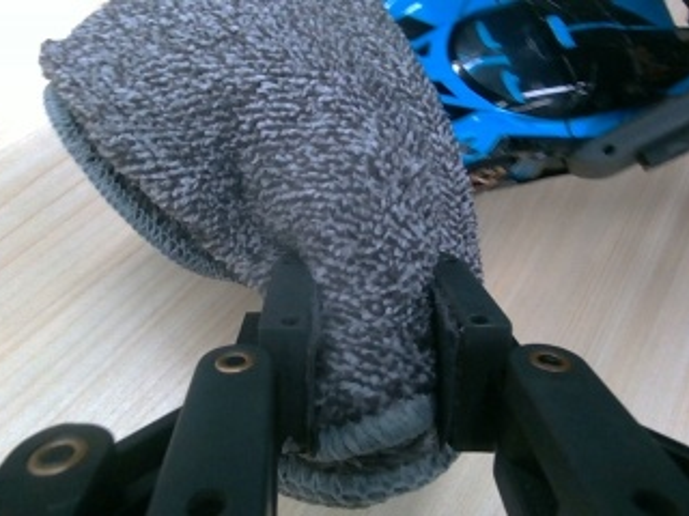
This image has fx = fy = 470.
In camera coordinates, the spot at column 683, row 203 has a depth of 10 in.
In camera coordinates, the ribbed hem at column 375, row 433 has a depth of 3 in.
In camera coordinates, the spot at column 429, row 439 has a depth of 3 in.
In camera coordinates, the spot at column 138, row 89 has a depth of 4 in.
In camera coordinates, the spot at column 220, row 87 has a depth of 4 in.
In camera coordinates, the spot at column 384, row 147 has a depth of 4 in.
